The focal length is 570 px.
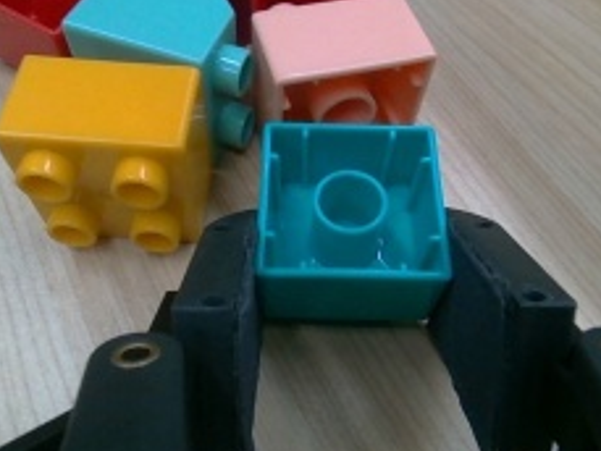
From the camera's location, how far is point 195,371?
68mm

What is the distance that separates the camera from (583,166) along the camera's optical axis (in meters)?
0.134

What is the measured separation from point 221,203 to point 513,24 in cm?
9.9

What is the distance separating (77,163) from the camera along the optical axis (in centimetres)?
9.5

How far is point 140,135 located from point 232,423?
4.8 centimetres

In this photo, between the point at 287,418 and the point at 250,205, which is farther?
the point at 250,205

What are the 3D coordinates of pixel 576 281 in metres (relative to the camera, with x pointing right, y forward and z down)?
(0.057, 0.118, 0.012)

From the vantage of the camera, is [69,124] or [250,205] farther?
[250,205]

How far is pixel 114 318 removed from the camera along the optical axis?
10.8cm

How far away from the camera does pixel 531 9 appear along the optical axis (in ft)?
0.535

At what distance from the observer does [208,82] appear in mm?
107

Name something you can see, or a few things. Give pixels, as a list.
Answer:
- teal brick [347, 224]

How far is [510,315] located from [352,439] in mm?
45

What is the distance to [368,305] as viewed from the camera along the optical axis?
3.41 inches

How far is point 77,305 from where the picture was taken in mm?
109

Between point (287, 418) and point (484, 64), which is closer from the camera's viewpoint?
point (287, 418)

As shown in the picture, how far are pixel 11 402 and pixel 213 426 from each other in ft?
0.165

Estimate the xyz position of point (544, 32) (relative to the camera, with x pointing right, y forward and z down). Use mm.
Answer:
(68, 158, -54)
